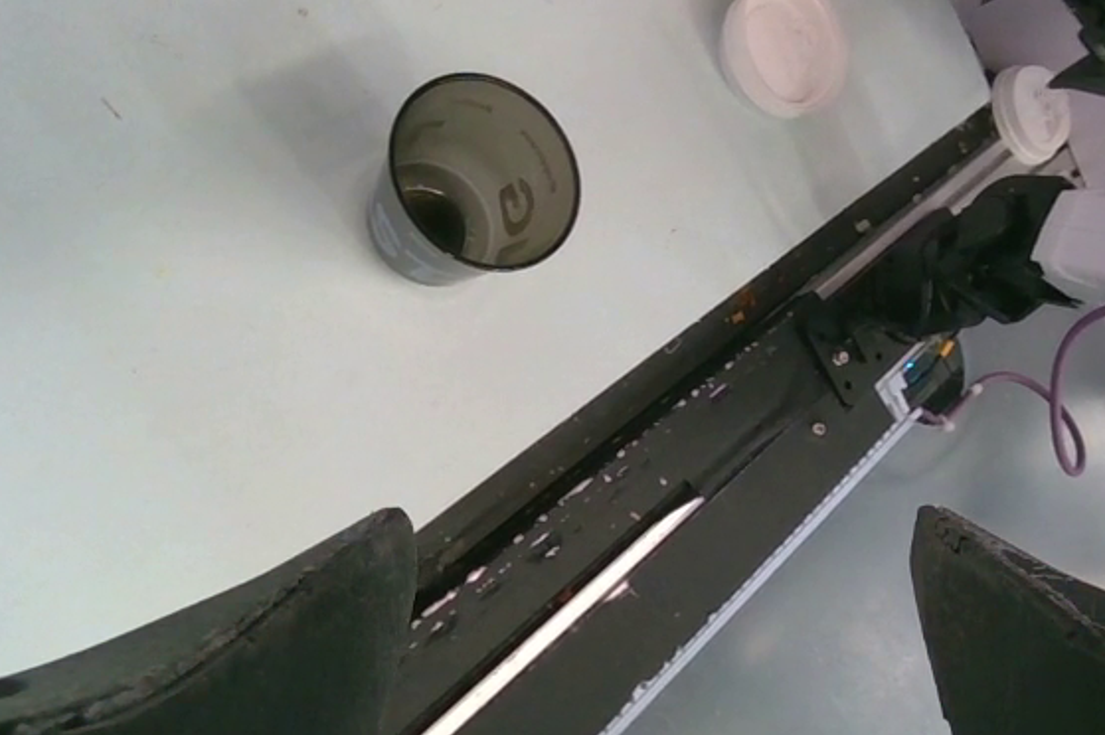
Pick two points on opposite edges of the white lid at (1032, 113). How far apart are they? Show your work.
Actual size ≈ 8.6 cm
Endpoints: (1011, 70), (1053, 155)
Size in pixels = √((1053 − 1011)² + (155 − 70)²) = 95 px
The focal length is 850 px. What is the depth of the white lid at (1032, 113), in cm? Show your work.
Depth = focal length × actual size / size in pixels = 850 × 8.6 / 95 = 76.9 cm
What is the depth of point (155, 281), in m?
0.378
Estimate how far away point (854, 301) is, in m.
0.611
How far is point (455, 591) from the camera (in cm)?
44.0
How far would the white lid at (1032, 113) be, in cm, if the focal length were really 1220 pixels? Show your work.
Depth = focal length × actual size / size in pixels = 1220 × 8.6 / 95 = 110.4 cm
